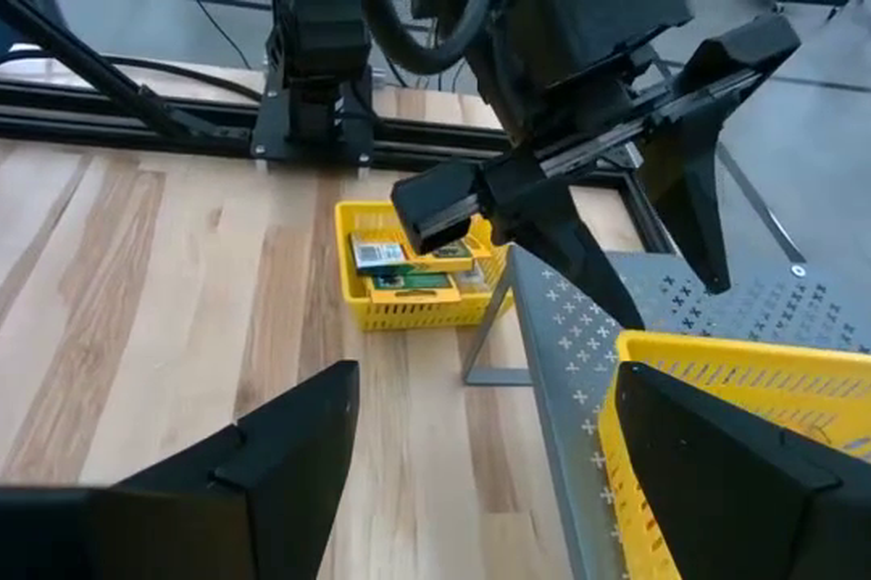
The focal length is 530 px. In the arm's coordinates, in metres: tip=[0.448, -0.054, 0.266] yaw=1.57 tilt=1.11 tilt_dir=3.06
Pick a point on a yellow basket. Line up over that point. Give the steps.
Yellow basket: pixel (870, 403)
Where the gripper would land: below the picture
Gap right in the picture ≈ 0.207 m
Gap up in the picture ≈ 0.066 m
Picture right, in the arm's axes = (cos(yaw), sin(yaw)) = (cos(1.57), sin(1.57)) = (0.001, 1.000)
Picture up, in the arm's axes = (-sin(yaw), cos(yaw)) = (-1.000, 0.001)
Move = gap right × picture right + gap up × picture up = 0.207 × (0.001, 1.000) + 0.066 × (-1.000, 0.001) = (-0.066, 0.207) m
Goal = tip + move = (0.448, -0.054) + (-0.066, 0.207) = (0.382, 0.153) m
Distance to move = √((-0.066)² + 0.207²) = 0.217 m
Already lined up (within 0.02 m)? 0.217 ≥ 0.02, so no
